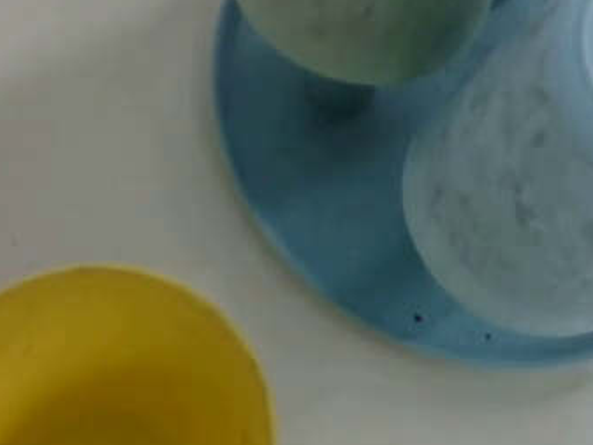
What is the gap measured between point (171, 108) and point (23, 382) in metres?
0.123

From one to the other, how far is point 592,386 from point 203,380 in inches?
5.78

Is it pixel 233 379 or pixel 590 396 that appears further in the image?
pixel 590 396

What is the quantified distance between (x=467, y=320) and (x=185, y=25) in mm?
146

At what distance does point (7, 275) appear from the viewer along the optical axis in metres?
0.342

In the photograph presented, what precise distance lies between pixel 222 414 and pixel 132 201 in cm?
10.3

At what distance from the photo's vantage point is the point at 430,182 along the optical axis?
284 millimetres

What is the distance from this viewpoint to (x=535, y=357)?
0.350 meters

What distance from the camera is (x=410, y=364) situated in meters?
0.348

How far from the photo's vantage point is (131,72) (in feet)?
1.234

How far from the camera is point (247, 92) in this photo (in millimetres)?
373

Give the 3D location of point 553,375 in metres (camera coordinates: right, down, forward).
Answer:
(0.087, 0.052, 0.354)

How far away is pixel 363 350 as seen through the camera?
1.141ft

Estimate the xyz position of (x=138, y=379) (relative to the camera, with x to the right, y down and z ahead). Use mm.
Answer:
(-44, 44, 300)

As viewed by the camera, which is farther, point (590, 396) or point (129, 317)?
point (590, 396)

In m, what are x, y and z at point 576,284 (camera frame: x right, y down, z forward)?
(0.068, 0.015, 0.256)

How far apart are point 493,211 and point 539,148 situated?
26 millimetres

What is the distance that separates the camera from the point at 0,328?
10.21 inches

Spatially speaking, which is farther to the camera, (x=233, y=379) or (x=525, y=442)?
(x=525, y=442)

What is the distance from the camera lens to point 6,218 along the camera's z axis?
1.146ft

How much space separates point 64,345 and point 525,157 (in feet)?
0.419
